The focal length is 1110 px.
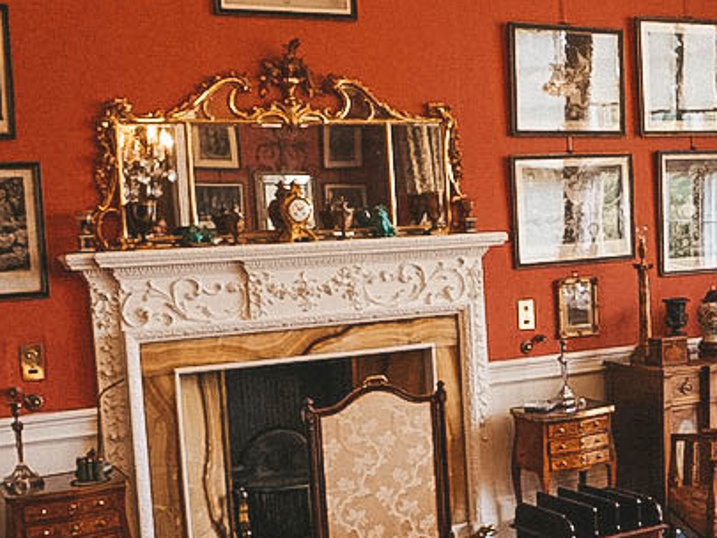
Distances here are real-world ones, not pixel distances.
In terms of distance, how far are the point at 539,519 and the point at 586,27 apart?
342 cm

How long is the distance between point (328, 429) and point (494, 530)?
1.71m

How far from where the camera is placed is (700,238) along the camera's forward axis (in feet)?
22.0

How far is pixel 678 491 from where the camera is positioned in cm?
484

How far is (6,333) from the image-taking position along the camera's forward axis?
523cm

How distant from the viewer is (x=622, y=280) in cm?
650

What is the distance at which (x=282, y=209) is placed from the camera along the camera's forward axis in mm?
5583

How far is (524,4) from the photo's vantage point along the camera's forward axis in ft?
20.5

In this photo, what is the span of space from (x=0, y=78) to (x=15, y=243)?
0.72m

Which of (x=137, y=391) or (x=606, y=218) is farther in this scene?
(x=606, y=218)

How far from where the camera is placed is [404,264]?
19.1 ft

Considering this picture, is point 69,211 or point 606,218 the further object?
point 606,218

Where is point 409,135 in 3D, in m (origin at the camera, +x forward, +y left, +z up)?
(5.90, -0.28, 0.70)

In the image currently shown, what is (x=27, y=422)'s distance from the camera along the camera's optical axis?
17.1ft

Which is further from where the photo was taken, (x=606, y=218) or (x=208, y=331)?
(x=606, y=218)

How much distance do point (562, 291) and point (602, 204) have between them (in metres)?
0.58

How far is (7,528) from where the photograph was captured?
4997 mm

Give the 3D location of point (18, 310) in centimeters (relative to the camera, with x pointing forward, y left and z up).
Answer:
(526, 149, -20)

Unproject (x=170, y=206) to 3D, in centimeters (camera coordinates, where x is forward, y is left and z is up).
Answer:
(546, 86, 29)

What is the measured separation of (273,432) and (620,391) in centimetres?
202

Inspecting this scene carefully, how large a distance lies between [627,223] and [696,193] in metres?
0.56
